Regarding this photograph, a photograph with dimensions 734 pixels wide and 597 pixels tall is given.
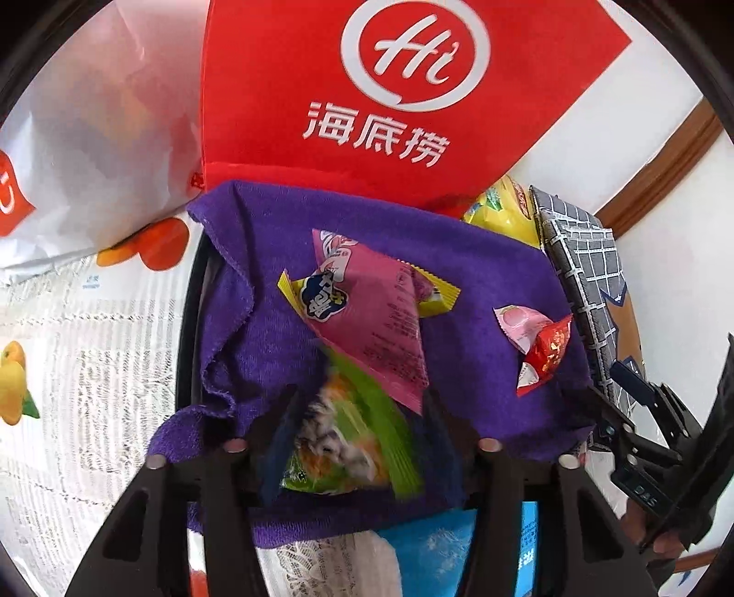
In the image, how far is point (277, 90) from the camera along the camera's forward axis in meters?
0.113

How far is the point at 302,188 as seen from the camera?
18.0 centimetres

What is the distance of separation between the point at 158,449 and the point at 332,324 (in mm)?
101

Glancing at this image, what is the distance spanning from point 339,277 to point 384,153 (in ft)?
0.334

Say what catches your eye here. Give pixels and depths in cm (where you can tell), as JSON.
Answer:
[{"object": "purple cloth", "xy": [481, 276], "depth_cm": 25.0}, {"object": "red packet", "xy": [548, 348], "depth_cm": 19.1}, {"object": "red paper bag", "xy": [367, 92], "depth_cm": 12.3}, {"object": "small pale pink candy", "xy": [518, 322], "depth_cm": 22.9}, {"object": "lace tablecloth", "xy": [69, 344]}, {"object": "blurred green packet", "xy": [348, 440], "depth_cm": 11.0}]

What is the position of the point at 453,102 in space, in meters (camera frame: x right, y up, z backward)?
(0.056, 0.133, -0.128)

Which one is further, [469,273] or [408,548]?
[469,273]

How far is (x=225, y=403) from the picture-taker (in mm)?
125

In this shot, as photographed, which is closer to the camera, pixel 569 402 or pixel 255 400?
pixel 255 400

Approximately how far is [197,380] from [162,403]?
43 millimetres

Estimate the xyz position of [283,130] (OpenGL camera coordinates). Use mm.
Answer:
(-48, 116, -140)

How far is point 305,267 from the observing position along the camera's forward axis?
0.192 meters

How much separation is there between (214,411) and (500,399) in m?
0.205

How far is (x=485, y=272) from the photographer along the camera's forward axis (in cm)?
25.3

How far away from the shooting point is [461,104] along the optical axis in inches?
5.12

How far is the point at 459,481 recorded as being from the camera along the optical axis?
0.065 m

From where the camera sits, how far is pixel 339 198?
18.9 centimetres
